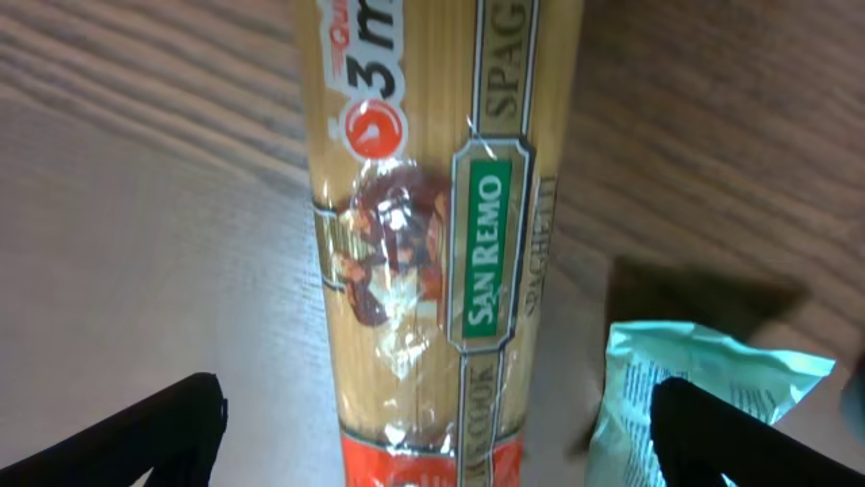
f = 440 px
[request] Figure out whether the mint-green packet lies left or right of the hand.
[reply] right
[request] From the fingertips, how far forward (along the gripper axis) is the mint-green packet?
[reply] roughly 5.8 cm
